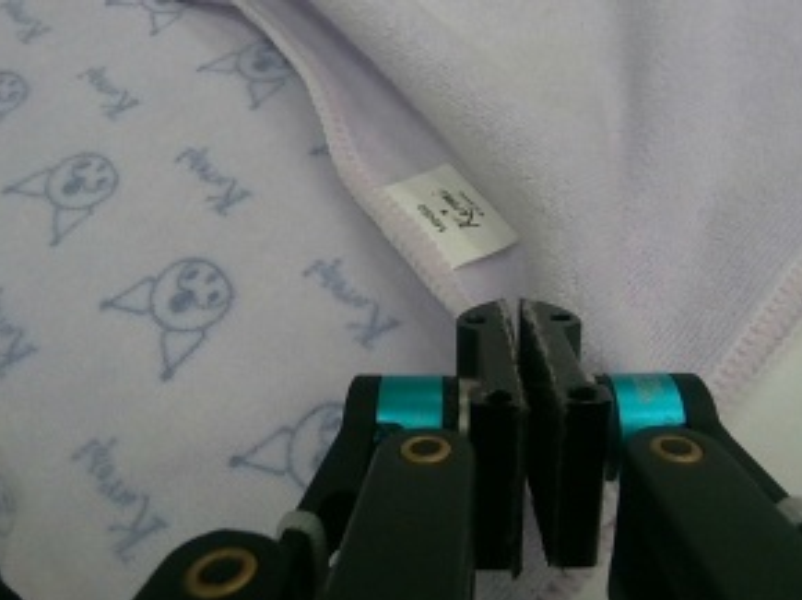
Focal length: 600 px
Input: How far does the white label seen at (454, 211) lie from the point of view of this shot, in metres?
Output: 0.144 m
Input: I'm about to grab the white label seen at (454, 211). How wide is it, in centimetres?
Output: 1.5 cm
